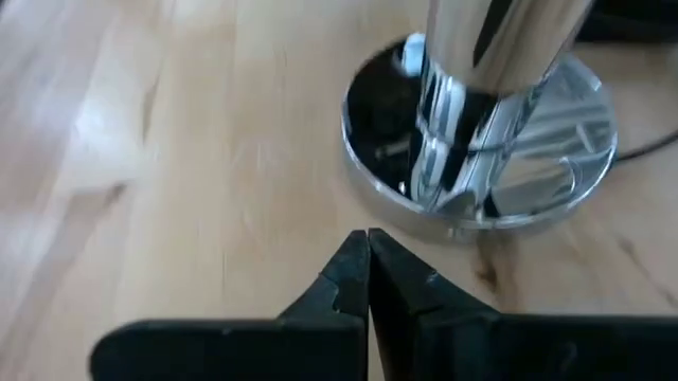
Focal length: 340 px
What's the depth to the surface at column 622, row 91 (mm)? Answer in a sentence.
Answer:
The camera sees the surface at column 622, row 91 at a depth of 140 mm.
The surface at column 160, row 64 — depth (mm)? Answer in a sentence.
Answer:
From where the picture was taken, the surface at column 160, row 64 is about 201 mm away.
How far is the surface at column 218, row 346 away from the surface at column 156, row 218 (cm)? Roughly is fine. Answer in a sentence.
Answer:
The straight-line distance between the surface at column 218, row 346 and the surface at column 156, row 218 is 13 cm.
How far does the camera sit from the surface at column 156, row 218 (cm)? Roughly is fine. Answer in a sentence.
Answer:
From the viewpoint of this photo, the surface at column 156, row 218 is 14 cm away.
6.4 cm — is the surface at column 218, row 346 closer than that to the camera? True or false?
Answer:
true
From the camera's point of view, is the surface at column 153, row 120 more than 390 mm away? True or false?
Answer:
false
